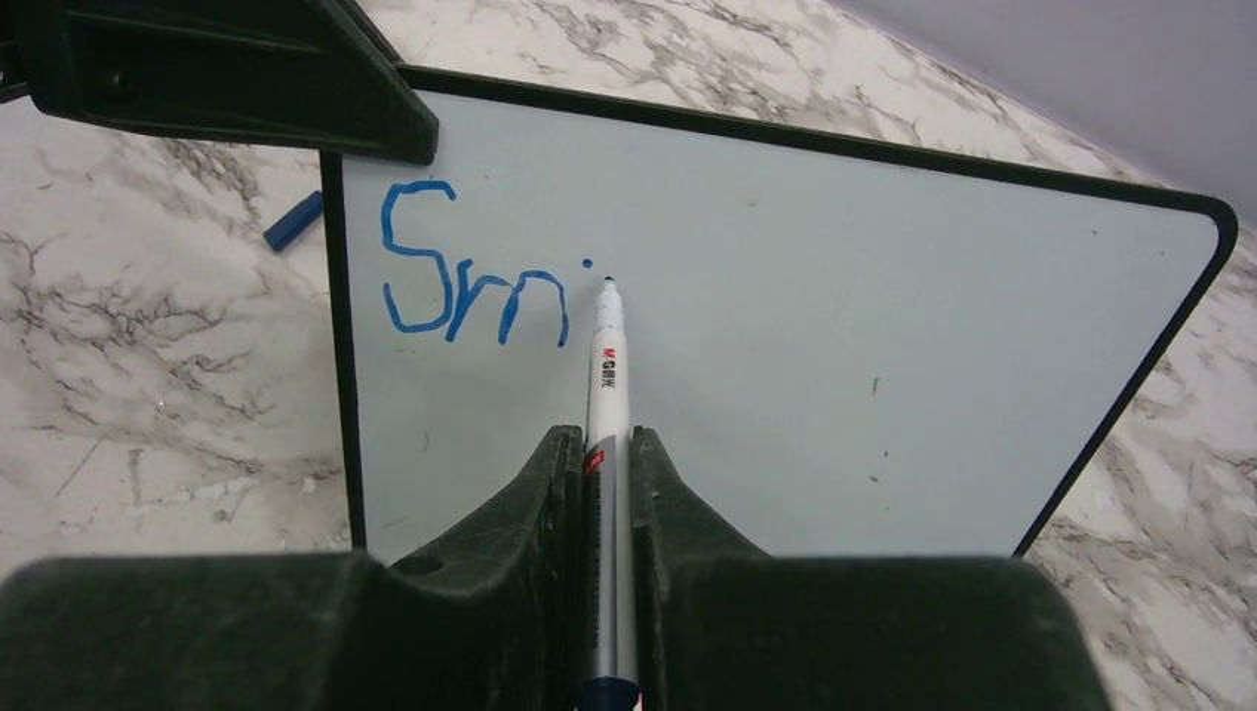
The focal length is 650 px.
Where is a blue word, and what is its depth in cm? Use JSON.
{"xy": [460, 302], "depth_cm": 20.6}
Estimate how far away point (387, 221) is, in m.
0.19
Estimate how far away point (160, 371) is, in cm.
30.7
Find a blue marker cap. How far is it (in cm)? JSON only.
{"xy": [285, 230], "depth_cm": 34.4}
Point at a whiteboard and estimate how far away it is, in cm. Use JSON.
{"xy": [904, 310], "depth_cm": 22.2}
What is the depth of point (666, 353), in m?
0.22
